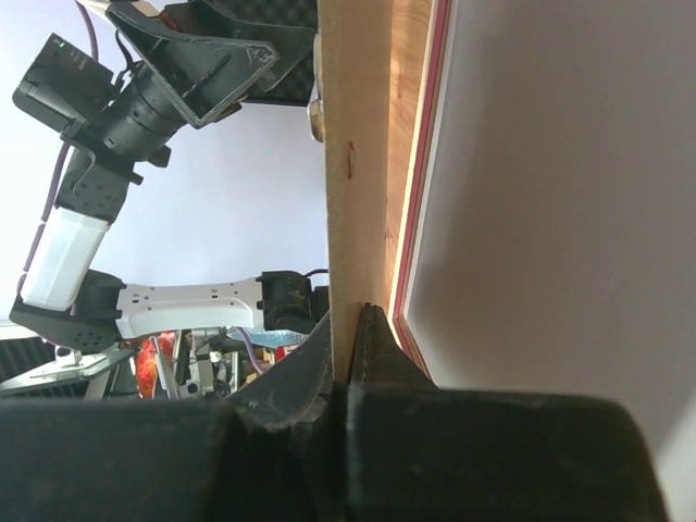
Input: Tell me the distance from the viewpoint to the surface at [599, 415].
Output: 1.3 inches
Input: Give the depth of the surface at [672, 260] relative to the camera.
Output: 6.6 inches
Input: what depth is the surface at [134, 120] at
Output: 16.6 inches
